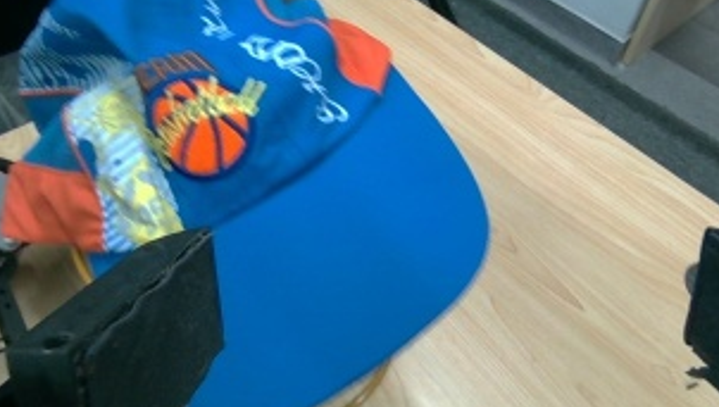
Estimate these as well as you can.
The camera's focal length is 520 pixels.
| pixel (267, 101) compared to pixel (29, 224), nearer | Pixel (267, 101) |
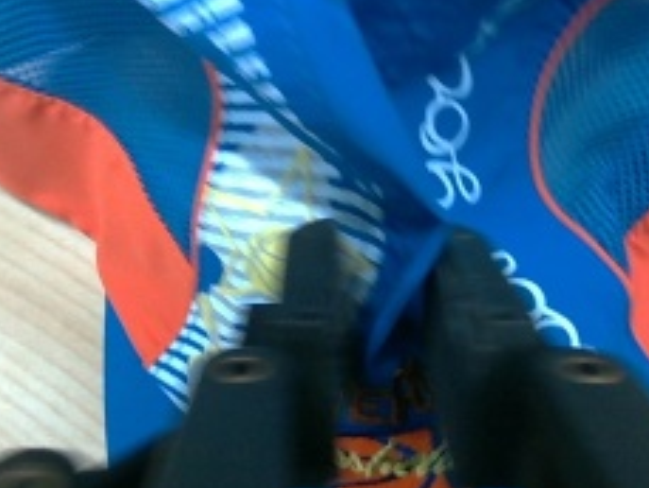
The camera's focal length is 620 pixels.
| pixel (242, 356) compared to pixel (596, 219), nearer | Pixel (242, 356) |
